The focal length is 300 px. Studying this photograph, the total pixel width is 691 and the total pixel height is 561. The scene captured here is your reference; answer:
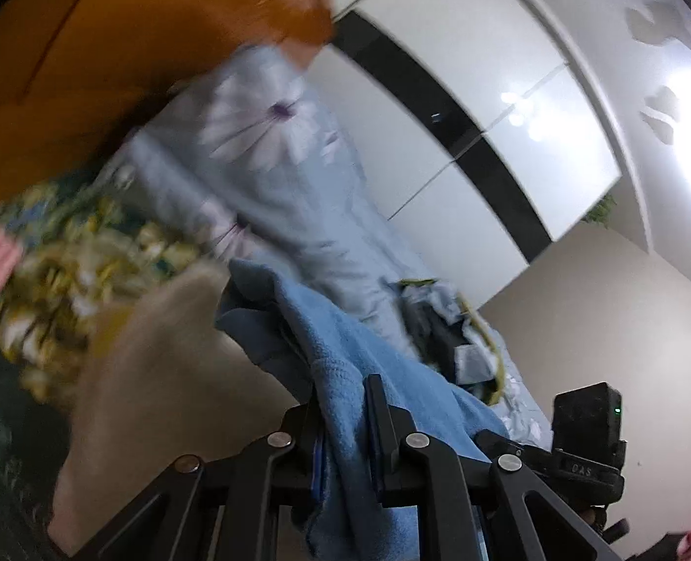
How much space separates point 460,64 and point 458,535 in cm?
196.0

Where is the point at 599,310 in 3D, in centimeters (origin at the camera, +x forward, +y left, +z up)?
(222.2, -255.0, -24.5)

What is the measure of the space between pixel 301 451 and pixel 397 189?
179.7cm

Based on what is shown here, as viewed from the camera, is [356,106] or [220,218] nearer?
[220,218]

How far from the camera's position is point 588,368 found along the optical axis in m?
2.023

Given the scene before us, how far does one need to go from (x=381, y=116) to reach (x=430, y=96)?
320mm

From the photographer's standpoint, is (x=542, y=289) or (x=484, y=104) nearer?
(x=484, y=104)

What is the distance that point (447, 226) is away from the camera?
6.126 ft

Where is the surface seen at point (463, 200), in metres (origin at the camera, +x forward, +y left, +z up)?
(1.776, -0.748, 0.519)

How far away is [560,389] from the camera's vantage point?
2.154 meters

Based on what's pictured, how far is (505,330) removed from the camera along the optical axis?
3.139 m

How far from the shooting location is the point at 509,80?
134.9cm

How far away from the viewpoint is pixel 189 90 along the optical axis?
30.5 cm

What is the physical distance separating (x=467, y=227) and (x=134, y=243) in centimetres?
192.3

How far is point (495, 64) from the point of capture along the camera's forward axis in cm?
130.7

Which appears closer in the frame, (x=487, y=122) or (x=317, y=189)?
(x=317, y=189)

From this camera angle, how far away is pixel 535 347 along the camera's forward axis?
2670 mm
